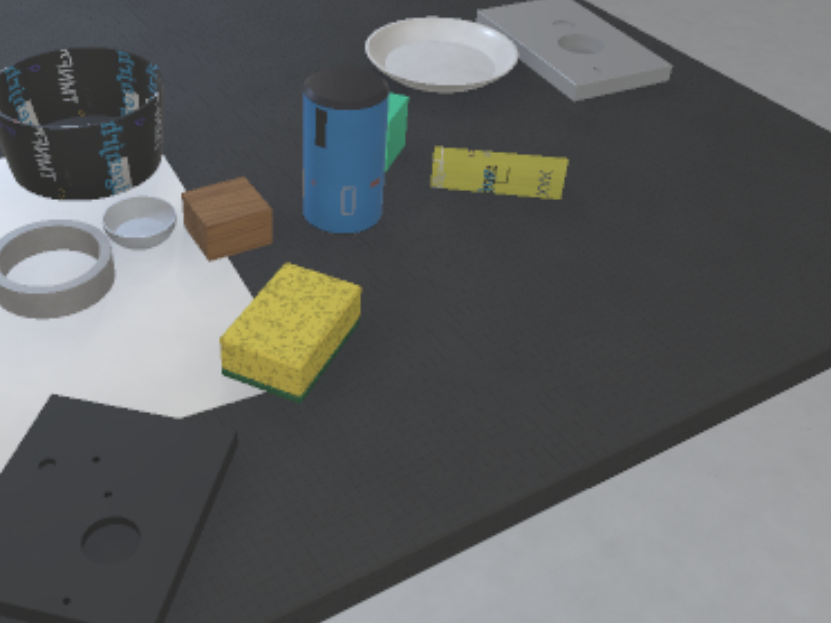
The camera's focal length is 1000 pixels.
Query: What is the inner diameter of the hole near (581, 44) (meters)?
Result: 0.05
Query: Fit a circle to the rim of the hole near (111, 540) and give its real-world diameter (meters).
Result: 0.03
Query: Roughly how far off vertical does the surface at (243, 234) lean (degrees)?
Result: 0
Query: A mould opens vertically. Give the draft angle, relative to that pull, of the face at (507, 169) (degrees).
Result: 0
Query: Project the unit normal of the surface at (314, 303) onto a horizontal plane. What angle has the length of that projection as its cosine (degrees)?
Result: 90
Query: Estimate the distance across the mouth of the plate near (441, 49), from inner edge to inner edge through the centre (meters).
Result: 0.15
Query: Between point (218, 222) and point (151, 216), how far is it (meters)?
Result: 0.09
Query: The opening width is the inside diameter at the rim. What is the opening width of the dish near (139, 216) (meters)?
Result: 0.06
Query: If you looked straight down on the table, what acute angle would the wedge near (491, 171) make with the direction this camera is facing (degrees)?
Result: 89
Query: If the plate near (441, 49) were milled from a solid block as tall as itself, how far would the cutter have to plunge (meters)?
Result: 0.02
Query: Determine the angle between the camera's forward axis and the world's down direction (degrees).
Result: 50
